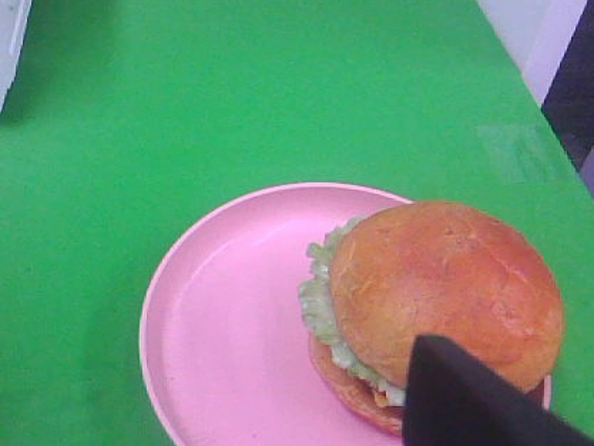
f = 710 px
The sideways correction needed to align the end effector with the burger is 10 cm right.
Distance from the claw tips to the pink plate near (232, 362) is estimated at 28 cm.
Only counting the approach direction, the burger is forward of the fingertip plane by 17 cm.
